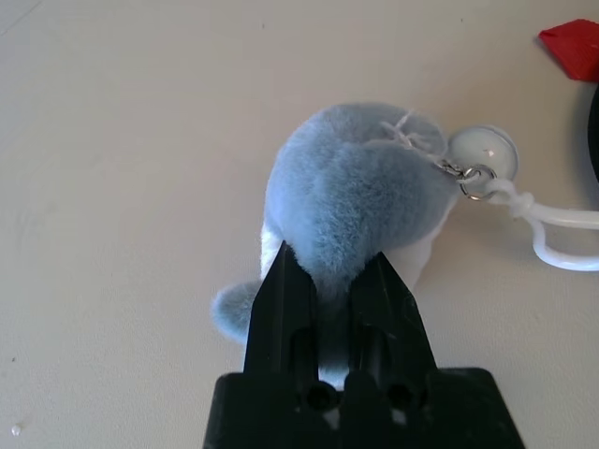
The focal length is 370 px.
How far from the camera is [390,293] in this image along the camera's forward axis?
89mm

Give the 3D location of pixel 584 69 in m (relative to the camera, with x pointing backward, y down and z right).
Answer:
(-0.166, -0.070, 0.128)

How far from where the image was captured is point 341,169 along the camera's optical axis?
107 millimetres

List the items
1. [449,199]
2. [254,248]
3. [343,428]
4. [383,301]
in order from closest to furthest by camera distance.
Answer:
[343,428] → [383,301] → [449,199] → [254,248]

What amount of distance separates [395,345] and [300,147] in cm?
7.0

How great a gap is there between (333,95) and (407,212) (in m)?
0.10

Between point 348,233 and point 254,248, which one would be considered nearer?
point 348,233

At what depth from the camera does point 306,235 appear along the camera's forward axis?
0.10 m

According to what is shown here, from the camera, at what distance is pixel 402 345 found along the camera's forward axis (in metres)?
0.07

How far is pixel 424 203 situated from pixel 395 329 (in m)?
0.05

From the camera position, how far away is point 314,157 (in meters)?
0.12

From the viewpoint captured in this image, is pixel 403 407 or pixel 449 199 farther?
pixel 449 199

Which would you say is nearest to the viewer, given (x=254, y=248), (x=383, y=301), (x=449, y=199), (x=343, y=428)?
(x=343, y=428)

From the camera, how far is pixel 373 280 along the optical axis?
94mm

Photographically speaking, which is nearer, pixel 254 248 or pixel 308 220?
pixel 308 220

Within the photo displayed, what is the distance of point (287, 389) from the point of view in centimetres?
6.1

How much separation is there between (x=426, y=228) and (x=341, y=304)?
0.134 feet

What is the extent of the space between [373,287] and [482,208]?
9.2 cm

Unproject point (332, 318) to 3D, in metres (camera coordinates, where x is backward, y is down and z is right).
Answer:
(-0.095, 0.024, 0.008)

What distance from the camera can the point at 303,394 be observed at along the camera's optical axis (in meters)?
0.06

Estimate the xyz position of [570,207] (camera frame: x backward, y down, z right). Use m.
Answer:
(-0.150, -0.008, 0.110)

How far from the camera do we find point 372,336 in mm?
81
